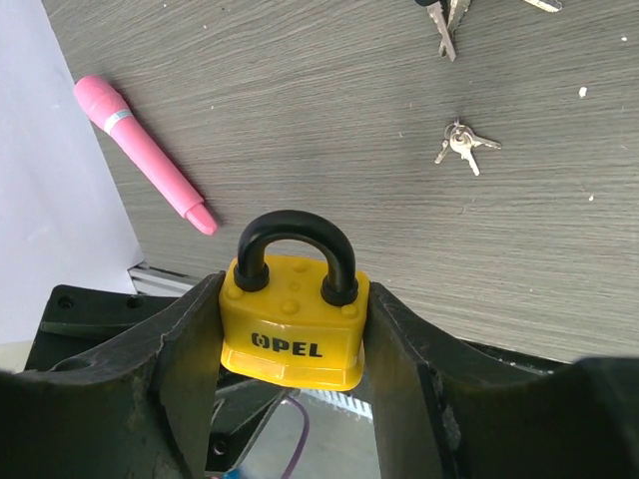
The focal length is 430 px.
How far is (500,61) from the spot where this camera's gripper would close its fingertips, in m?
0.199

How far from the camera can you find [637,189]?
0.245 metres

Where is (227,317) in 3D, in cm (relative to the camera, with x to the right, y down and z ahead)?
(-2.8, 2.4, 12.8)

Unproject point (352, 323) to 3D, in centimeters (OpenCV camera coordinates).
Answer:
(0.9, 2.4, 12.3)

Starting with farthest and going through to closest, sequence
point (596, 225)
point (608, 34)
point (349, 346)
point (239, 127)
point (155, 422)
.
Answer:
1. point (239, 127)
2. point (596, 225)
3. point (608, 34)
4. point (349, 346)
5. point (155, 422)

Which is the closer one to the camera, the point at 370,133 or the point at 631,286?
the point at 631,286

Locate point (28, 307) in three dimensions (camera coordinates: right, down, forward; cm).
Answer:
(-42.6, 10.0, 61.0)

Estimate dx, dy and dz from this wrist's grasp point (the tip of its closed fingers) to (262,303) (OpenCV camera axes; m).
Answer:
(-0.008, 0.001, -0.024)

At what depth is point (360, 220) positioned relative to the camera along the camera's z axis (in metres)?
0.373

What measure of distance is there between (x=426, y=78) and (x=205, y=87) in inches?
8.98

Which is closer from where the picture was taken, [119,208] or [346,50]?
[346,50]

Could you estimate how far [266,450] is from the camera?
69.6cm

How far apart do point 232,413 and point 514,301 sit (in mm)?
224

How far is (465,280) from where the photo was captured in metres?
0.337

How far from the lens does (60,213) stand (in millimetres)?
635

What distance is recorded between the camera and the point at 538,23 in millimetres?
238

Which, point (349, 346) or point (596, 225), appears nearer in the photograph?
point (349, 346)

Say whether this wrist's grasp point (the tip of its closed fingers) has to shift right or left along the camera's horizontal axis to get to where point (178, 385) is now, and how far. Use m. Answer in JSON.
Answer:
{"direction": "left", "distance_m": 0.019}

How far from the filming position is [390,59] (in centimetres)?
29.6

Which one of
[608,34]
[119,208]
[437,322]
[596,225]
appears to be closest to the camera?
[608,34]

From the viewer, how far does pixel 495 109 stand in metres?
0.270

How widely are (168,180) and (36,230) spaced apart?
11.01 inches

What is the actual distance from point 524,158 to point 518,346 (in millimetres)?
149

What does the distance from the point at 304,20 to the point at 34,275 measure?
0.545 meters

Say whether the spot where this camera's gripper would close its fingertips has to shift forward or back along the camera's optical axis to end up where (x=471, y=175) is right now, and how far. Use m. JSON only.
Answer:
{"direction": "forward", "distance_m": 0.148}

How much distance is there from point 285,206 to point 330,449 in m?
0.346

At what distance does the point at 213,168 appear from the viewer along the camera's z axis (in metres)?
0.465
